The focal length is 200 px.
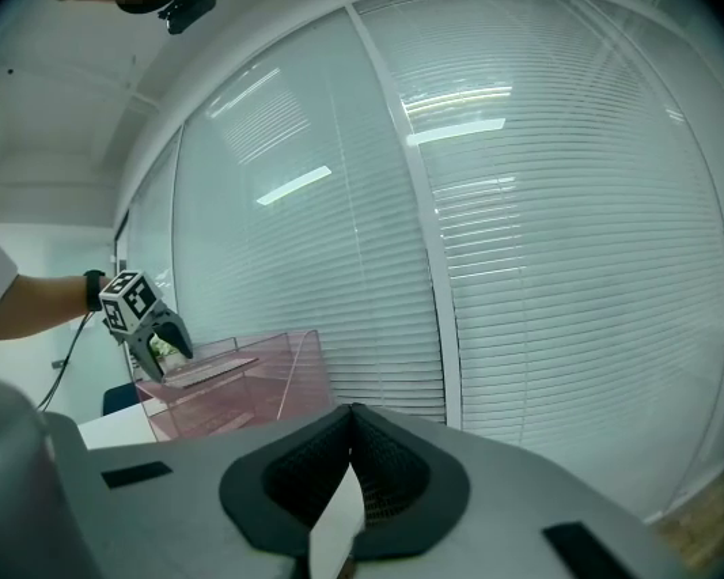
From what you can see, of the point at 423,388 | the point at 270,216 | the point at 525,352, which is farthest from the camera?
the point at 270,216

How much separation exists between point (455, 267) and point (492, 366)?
221 mm

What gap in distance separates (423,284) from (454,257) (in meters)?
0.086

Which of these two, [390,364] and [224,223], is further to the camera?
[224,223]

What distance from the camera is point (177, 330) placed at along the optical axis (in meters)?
0.310

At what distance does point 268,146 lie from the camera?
56.4cm

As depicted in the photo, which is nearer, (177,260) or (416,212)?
(416,212)

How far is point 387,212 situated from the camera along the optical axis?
1.480 ft

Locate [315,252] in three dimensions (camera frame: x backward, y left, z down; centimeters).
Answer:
(-51.4, 11.8, -9.6)

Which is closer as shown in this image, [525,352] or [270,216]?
[525,352]

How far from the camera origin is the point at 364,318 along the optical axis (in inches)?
18.77

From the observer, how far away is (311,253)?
0.518 meters

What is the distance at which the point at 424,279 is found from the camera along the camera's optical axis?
42.9cm

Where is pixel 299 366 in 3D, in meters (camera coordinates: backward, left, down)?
(-0.401, 0.131, 0.161)

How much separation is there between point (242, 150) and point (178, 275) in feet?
2.049

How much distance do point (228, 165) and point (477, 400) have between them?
1.070 meters

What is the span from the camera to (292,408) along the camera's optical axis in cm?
34.5

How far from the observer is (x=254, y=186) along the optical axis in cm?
58.1

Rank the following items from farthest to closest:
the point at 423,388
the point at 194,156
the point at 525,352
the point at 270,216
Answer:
the point at 194,156, the point at 270,216, the point at 423,388, the point at 525,352

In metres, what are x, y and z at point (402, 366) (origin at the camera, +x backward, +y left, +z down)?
(-0.449, -0.095, 0.176)

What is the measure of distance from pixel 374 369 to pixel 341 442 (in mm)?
400

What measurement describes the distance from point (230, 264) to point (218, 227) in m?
0.165

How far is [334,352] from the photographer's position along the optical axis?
505 mm
